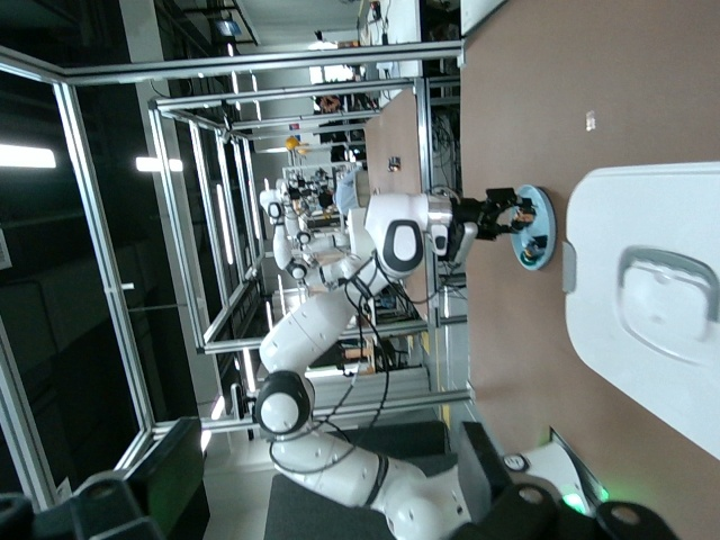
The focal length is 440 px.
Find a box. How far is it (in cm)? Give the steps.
Position in the image: (646, 326)
Opposite edges: (641, 167), (641, 405)
Size in pixels = 405 - 167 = 238 px
Physical size: about 24.4 cm
Depth = focal length * physical size / size in pixels = 440 * 24.4 / 238 = 45.1 cm
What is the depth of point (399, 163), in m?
2.63
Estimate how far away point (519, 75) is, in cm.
96.9
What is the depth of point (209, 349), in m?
2.25
